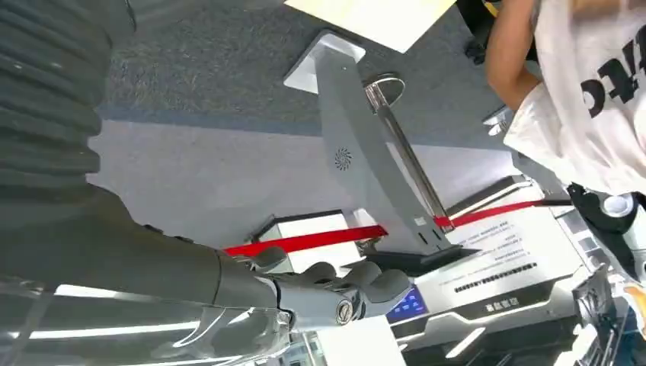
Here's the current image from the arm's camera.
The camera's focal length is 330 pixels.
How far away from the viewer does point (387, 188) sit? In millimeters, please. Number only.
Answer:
1175
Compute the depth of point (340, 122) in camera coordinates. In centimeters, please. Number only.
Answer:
130.1
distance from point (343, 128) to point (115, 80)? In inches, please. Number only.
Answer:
34.9
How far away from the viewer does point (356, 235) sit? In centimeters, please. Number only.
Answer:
114.8
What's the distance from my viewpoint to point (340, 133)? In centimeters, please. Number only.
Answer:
130.3
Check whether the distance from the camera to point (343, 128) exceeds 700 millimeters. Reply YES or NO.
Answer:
YES
